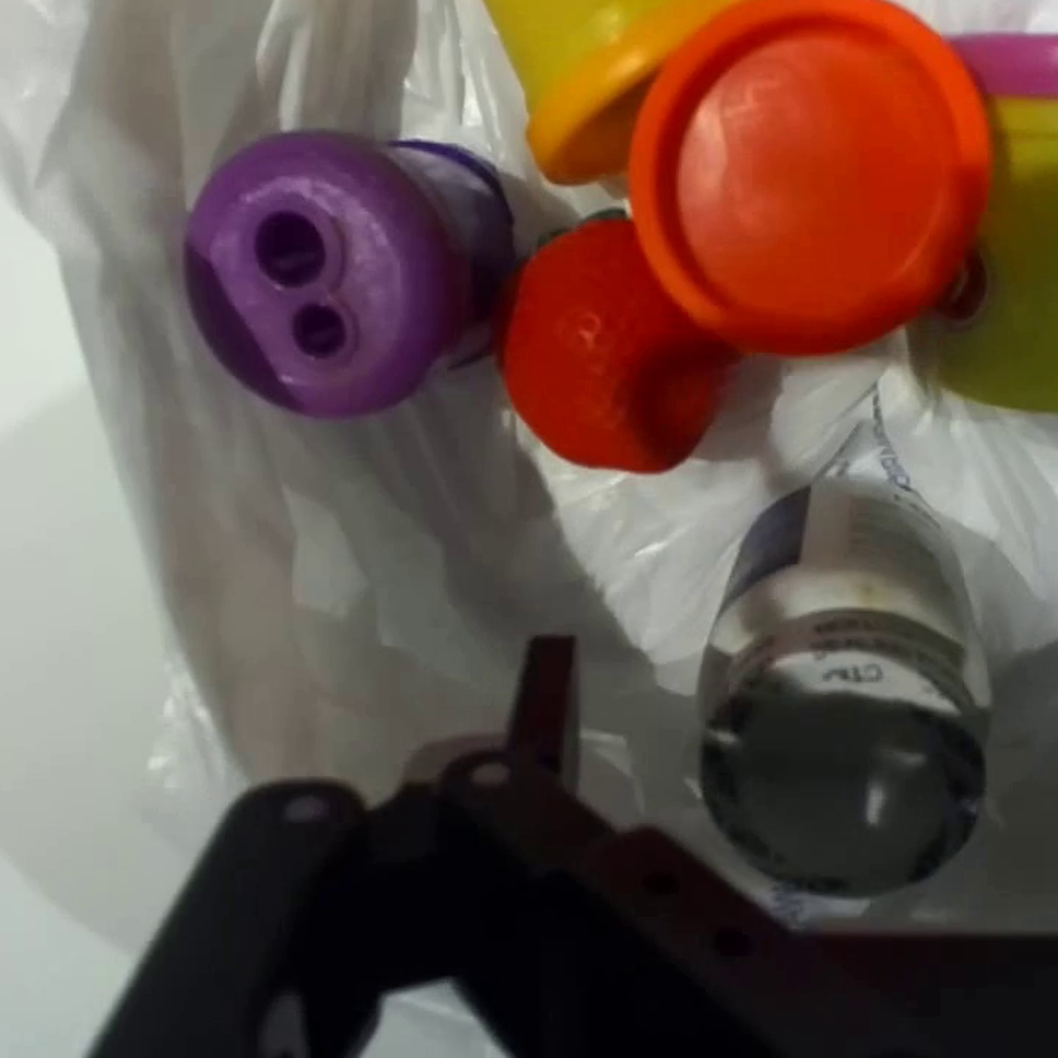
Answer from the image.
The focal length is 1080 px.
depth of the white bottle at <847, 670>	14.7 cm.
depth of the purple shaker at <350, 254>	16.7 cm.
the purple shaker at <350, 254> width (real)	5.5 cm.
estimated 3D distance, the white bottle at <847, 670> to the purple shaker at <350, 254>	9.8 cm.
